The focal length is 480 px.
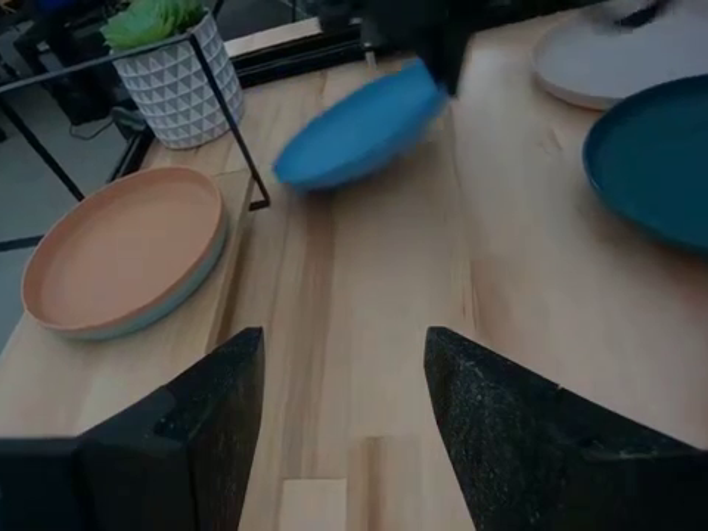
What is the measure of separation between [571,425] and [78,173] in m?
2.840

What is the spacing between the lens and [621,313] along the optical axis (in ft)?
1.063

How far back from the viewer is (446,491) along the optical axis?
27.2 cm

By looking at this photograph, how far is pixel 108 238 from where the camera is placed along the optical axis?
1.386 feet

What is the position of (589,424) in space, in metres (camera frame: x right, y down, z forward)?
(0.031, 0.021, 0.066)

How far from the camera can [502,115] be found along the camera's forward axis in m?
0.489

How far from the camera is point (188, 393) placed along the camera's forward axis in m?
0.070

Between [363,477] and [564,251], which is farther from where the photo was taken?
[564,251]

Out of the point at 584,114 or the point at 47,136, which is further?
the point at 47,136

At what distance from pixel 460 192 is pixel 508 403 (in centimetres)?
37.3

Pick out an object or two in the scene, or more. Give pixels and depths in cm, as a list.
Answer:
- plate (360,108): 49.2 cm

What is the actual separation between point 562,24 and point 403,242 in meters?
0.358

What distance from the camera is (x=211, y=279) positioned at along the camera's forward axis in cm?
36.1

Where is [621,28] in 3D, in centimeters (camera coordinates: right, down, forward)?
(28.7, -25.5, 54.1)

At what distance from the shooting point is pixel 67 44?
8.230 feet

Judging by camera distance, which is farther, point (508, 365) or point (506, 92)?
point (506, 92)

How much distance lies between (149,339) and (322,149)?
24.4cm

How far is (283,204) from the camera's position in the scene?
1.548 ft
